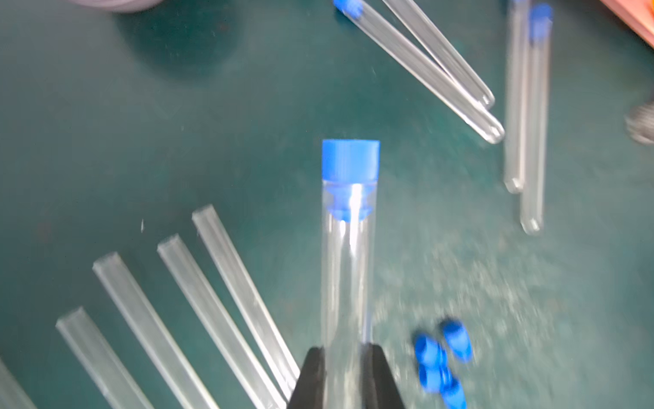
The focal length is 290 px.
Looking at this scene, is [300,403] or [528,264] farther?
[528,264]

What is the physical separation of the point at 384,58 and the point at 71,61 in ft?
0.779

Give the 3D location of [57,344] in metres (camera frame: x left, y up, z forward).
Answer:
(0.193, -0.094, 0.220)

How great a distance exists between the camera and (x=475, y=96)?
21.5cm

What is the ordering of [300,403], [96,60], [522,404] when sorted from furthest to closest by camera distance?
1. [96,60]
2. [522,404]
3. [300,403]

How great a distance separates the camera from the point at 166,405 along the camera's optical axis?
0.699 feet

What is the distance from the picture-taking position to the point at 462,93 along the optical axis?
0.706ft

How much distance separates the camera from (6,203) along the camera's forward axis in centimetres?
22.8

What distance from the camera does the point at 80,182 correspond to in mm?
226

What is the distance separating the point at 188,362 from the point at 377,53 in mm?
256

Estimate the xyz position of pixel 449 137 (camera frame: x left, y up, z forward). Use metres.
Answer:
(-0.093, 0.048, 0.214)

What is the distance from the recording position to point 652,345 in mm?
199

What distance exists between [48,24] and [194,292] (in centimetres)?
22.1

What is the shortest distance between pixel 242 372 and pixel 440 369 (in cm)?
14.1

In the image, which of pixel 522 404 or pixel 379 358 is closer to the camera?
pixel 379 358

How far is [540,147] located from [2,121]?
1.328ft

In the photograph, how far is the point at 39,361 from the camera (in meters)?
0.220

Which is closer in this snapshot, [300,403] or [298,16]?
[300,403]

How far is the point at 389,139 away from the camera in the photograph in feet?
0.710

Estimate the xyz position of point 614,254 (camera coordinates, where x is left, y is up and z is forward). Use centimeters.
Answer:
(-21.7, -3.5, 20.4)

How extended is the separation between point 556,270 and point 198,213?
270 mm

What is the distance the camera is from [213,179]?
0.221m

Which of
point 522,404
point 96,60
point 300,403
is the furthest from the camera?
point 96,60
